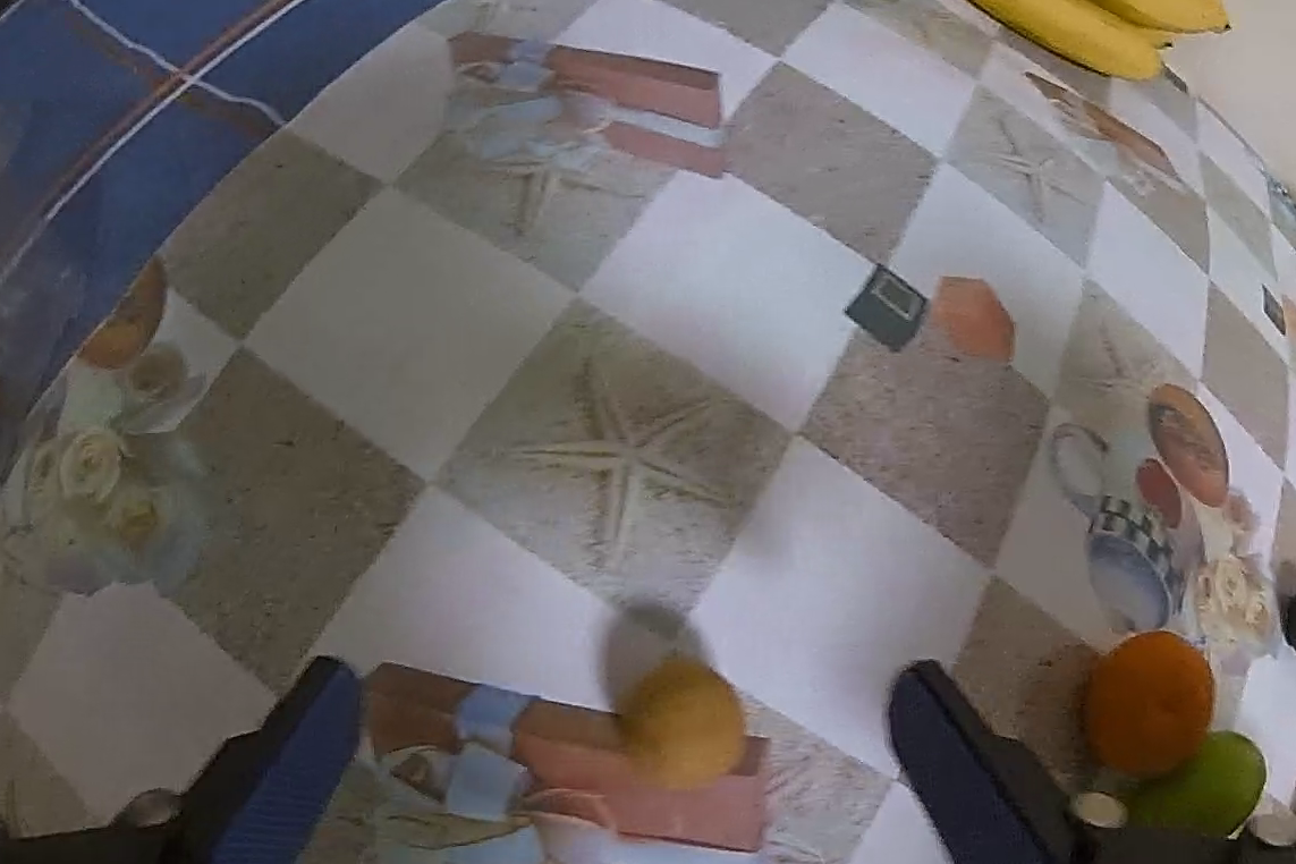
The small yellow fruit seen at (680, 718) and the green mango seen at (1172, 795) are fourteen centimetres apart.
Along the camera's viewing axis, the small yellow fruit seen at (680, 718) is thirteen centimetres out.
